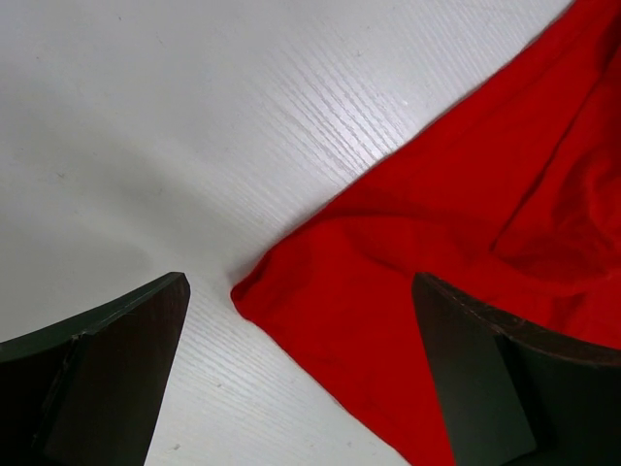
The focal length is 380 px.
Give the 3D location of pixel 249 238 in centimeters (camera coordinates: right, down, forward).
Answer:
(-3.3, 0.0, 19.8)

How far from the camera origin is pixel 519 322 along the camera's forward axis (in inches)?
3.64

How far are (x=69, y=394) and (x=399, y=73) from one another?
19.6 cm

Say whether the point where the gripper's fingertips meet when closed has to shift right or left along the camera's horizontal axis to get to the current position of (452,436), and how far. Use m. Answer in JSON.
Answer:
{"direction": "right", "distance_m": 0.047}

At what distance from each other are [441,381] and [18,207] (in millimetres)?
183

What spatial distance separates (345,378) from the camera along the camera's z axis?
24.0 cm

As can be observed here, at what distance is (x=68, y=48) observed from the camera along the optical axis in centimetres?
15.3

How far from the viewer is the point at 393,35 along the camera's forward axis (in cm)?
19.3

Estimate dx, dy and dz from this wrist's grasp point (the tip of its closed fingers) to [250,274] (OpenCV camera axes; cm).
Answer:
(-2.7, 0.3, 5.2)

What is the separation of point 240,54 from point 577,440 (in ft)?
0.59

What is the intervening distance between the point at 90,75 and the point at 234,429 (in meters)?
0.20

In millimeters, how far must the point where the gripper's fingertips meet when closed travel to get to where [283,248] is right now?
56

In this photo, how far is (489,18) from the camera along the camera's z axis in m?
0.21

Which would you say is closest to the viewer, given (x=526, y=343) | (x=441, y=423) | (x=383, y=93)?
(x=526, y=343)

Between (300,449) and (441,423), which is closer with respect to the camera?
(300,449)

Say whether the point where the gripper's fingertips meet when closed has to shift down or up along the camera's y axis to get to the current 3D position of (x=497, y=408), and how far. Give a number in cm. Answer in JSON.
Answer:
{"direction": "down", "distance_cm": 2.2}

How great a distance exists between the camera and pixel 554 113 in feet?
0.77

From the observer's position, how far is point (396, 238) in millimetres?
225

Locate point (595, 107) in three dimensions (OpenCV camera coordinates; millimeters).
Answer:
(182, -84, 242)

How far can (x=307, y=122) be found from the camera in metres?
0.19

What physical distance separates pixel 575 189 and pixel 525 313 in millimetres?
91

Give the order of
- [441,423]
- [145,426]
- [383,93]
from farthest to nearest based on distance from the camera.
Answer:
[441,423] → [383,93] → [145,426]

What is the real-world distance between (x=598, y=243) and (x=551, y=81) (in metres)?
0.12

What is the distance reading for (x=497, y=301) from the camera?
25.8cm

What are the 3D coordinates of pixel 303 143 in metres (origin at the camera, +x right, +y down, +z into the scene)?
(-0.005, -0.048, 0.193)

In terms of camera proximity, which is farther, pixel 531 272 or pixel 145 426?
pixel 531 272

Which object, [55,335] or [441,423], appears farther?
[441,423]
